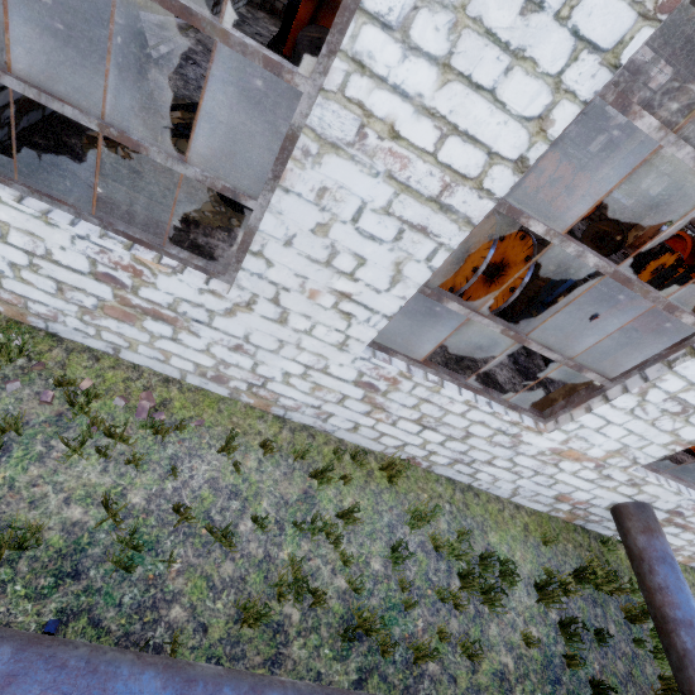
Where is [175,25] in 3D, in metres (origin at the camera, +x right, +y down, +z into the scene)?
(-5.01, -9.31, 11.09)

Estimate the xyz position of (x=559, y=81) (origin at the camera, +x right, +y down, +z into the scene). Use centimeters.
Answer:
(136, -173, 263)

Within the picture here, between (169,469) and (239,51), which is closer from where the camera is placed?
(239,51)

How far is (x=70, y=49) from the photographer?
601cm

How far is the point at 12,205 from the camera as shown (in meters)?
3.50

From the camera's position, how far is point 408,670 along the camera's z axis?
470cm

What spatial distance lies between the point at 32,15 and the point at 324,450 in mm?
7023

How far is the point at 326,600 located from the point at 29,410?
3870mm

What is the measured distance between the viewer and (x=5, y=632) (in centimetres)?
247

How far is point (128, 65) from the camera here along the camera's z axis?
581 cm

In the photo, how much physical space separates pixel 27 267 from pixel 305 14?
13761mm

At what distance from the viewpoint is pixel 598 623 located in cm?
653

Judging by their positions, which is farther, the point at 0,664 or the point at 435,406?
the point at 435,406

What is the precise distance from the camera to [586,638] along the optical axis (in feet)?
20.5

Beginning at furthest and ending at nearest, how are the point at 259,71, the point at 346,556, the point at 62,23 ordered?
the point at 259,71 > the point at 62,23 > the point at 346,556

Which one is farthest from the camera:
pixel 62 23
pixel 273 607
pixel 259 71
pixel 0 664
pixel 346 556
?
pixel 259 71

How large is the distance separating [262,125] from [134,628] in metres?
10.7

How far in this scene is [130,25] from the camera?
6341mm

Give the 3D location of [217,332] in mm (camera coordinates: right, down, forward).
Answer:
(-1497, -171, 4565)

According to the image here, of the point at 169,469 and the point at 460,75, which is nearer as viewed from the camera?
the point at 460,75

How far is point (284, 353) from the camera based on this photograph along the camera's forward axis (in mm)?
4749

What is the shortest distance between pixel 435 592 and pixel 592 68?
5678mm

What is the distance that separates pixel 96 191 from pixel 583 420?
7486mm
